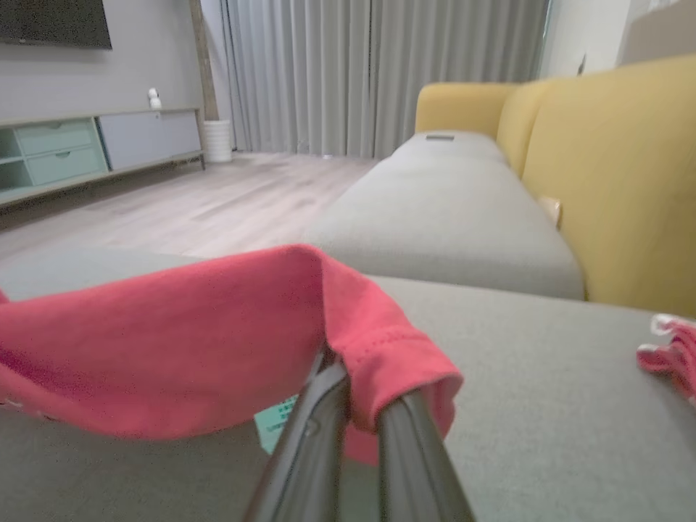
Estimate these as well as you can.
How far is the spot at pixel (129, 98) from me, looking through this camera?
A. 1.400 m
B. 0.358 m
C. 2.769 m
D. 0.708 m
C
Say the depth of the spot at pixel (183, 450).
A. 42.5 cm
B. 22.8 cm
B
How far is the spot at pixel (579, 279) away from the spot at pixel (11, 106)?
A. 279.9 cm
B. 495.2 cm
A
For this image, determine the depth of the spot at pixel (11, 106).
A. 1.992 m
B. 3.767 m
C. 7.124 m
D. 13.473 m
A
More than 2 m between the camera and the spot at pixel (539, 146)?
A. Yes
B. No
B
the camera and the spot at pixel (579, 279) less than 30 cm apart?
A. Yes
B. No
B
